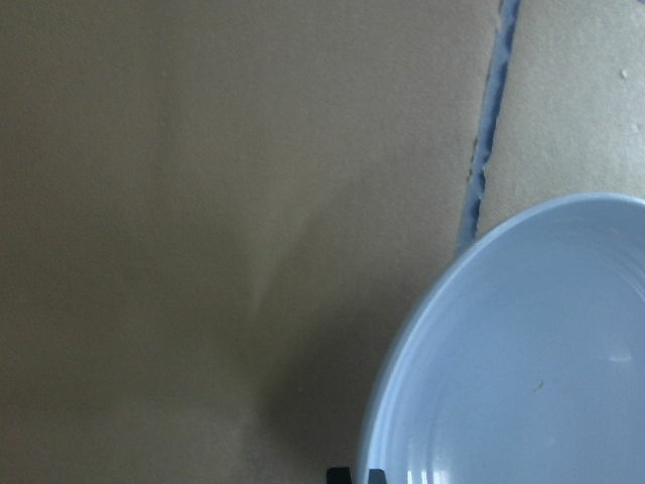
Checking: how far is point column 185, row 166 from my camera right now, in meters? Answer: around 0.153 meters
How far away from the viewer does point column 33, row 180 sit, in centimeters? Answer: around 13.7 centimeters
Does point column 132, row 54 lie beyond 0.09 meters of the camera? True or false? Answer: true
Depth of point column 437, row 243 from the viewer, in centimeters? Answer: around 19.6 centimeters
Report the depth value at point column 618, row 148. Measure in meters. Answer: around 0.237 meters
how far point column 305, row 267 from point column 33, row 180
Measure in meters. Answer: around 0.091 meters
